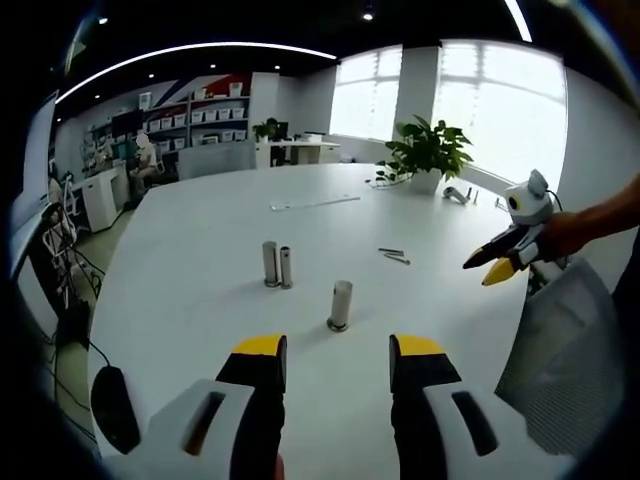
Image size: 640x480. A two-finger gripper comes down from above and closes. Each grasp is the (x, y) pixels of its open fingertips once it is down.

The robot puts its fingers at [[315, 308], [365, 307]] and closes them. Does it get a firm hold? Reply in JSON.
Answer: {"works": true}

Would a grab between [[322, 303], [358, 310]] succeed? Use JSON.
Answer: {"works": true}

